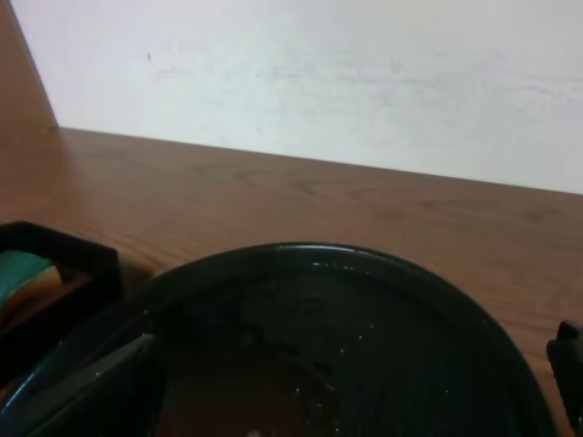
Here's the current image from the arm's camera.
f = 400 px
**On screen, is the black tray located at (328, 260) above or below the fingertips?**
Above

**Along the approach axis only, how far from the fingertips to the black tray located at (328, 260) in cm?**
Approximately 27.5 cm

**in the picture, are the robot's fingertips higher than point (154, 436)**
Yes

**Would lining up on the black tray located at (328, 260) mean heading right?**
No

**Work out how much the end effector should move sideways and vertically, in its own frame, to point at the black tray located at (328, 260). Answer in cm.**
2.1 cm left, 13.6 cm down

